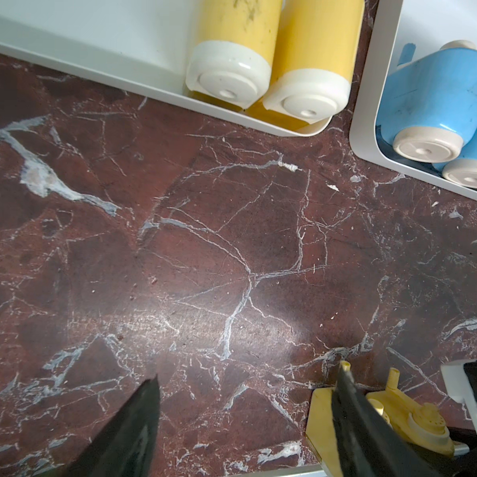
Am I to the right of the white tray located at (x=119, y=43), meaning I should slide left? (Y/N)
Y
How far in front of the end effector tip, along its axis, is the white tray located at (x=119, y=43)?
6.7 inches
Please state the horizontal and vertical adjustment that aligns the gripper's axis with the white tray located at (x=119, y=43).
left 3.6 inches, then up 4.7 inches
